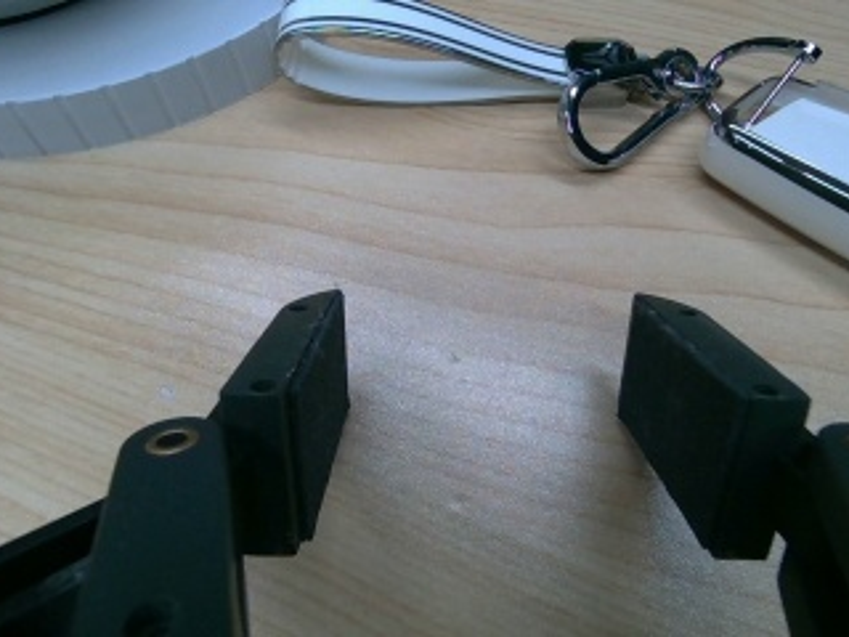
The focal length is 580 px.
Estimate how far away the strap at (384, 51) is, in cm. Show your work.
Actual size ≈ 7.1 cm
Edge pixels: (277, 51), (561, 51)
Size in the image = 561 − 277 = 284 px
Distance from the camera = focal length × actual size ÷ size in the image = 580 × 7.1 ÷ 284 = 14.5 cm
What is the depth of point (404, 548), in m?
0.096
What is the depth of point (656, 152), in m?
0.141
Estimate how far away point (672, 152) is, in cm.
14.1
